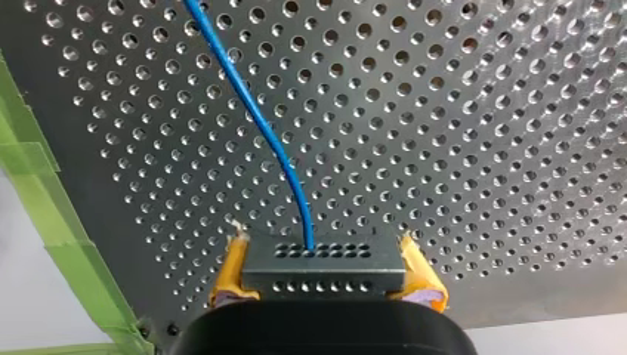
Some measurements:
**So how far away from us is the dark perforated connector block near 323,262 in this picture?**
112 mm

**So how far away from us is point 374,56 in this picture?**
273 mm

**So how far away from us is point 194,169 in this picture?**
322 mm

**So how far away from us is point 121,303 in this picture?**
406 mm

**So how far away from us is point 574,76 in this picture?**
276 mm

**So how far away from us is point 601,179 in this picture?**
318 mm

